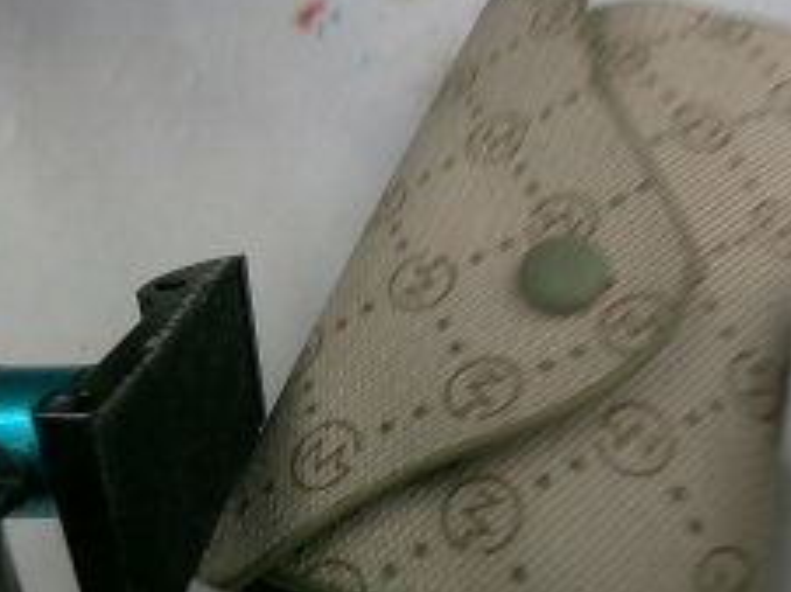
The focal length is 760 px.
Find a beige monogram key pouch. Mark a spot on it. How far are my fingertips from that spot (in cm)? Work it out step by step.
Where the fingertips would meet: pixel (535, 387), depth ≈ 11.2 cm
Beige monogram key pouch: pixel (558, 397), depth ≈ 7.9 cm
Forward = object depth - fingertip depth = 7.9 - 11.2 = -3.3 cm
Right of the fingertips ≈ 0.0 cm
Down from the fingertips ≈ -0.1 cm
Distance = √(forward² + right² + down²) = √((-3.3)² + 0.0² + (-0.1)²) = 3.3 cm
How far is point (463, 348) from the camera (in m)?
0.085
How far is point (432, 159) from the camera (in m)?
0.106
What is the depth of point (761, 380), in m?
0.088
